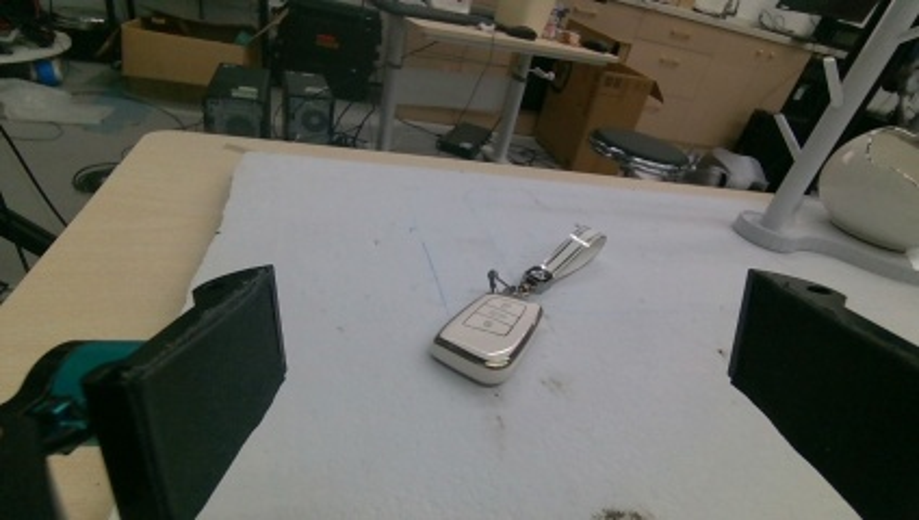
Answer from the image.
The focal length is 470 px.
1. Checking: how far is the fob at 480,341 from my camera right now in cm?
Around 23.1 cm
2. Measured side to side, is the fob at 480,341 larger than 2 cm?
Yes
